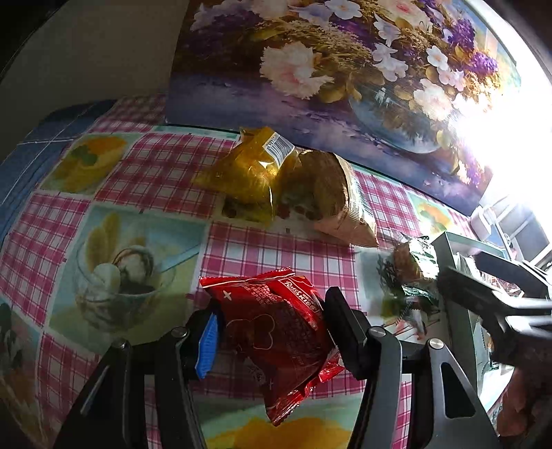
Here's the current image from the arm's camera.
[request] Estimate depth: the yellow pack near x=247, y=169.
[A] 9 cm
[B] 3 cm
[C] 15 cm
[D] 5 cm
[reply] [C] 15 cm
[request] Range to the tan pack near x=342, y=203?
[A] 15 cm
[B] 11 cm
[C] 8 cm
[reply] [A] 15 cm
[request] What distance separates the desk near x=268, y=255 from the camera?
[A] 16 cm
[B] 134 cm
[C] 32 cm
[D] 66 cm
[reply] [A] 16 cm
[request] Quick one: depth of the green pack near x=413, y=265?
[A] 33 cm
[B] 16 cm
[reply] [B] 16 cm
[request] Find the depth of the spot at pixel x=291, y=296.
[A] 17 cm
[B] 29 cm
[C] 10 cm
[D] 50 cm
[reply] [C] 10 cm
